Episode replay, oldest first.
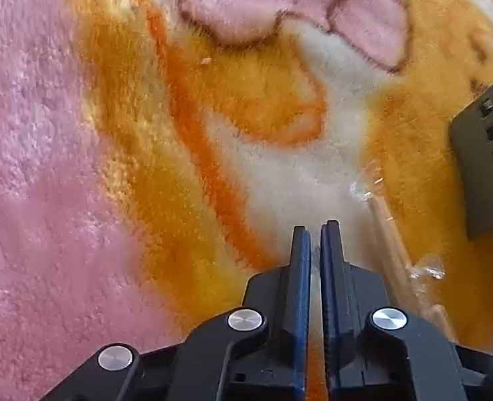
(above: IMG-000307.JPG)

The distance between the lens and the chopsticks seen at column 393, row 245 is 14.4 centimeters.
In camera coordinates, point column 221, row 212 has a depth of 12.4 centimeters.
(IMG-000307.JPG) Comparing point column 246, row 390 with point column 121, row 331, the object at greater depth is point column 121, row 331.
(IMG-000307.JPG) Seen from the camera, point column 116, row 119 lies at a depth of 12.0 centimeters.
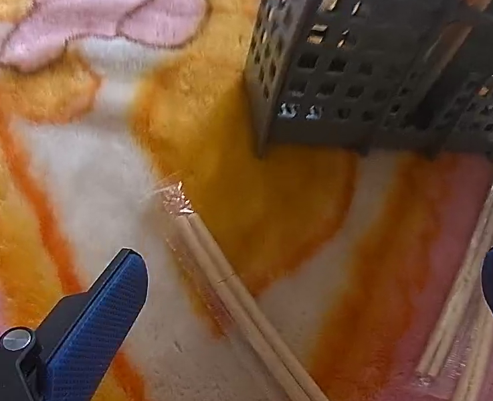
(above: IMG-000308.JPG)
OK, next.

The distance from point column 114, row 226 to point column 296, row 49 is 10.4 centimeters.
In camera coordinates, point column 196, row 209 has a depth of 17.8 centimeters.
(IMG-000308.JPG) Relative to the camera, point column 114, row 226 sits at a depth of 16.5 centimeters.
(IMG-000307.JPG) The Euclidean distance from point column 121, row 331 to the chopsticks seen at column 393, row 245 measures 9.8 centimeters.
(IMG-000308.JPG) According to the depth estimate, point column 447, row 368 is 15.3 centimeters from the camera.
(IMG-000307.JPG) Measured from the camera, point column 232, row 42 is 15.1 centimeters away.
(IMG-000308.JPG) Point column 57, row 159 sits 17.6 centimeters from the camera.
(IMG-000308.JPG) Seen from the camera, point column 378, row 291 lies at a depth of 17.2 centimeters.
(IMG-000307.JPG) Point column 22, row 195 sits 10.0 centimeters from the camera.
